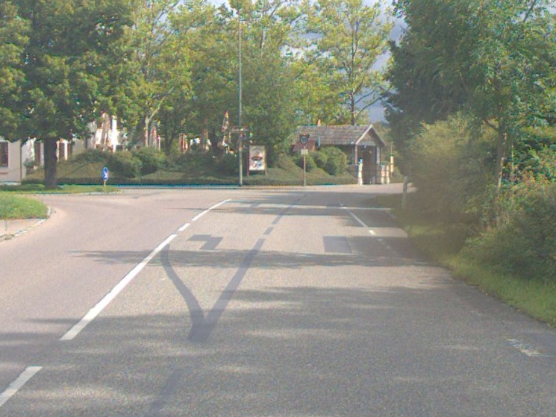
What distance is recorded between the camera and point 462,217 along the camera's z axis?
72.5 ft

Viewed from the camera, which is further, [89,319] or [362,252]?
[362,252]

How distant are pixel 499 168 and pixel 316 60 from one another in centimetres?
5917

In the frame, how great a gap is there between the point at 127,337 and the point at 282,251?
37.3ft

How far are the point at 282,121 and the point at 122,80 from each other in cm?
1518

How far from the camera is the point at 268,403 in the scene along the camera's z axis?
7.96 metres

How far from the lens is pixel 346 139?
261ft

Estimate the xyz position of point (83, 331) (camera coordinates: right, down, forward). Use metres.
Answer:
(-1.85, 1.11, 11.54)

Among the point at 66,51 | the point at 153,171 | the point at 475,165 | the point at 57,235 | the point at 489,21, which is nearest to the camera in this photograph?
the point at 489,21

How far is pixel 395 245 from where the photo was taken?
81.6 feet

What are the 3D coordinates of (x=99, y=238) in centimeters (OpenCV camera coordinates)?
(-375, 60, 2542)

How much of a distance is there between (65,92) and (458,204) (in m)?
35.2

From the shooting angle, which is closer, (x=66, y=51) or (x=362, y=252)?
(x=362, y=252)

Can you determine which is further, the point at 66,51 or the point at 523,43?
the point at 66,51

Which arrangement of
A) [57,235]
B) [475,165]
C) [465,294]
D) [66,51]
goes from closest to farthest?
[465,294], [475,165], [57,235], [66,51]

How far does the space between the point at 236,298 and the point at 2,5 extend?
146 feet

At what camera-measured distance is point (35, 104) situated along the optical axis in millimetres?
57193

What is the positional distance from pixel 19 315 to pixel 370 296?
4.46 m

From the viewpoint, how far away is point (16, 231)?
1111 inches

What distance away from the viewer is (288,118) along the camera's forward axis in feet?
227

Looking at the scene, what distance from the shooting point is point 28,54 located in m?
56.4

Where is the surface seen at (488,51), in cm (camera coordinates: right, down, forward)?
(319, -228, 1818)

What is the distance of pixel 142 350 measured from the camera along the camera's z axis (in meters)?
10.4
